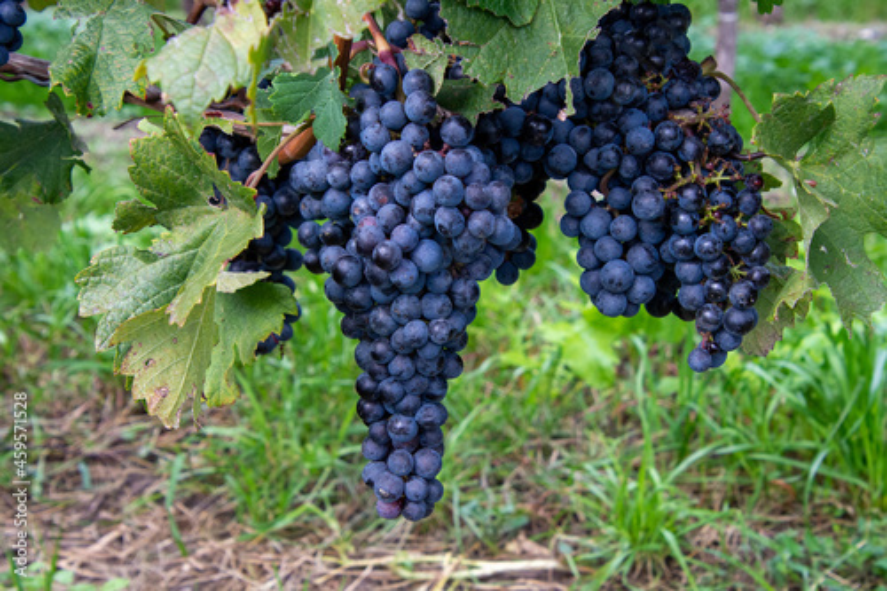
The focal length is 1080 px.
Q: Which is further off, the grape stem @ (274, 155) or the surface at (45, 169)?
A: The surface at (45, 169) sits farther back.
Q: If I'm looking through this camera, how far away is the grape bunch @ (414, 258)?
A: Estimated at 449 mm.
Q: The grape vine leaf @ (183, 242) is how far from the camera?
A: Around 482 mm.
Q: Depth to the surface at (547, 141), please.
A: Somewhere near 489 mm.
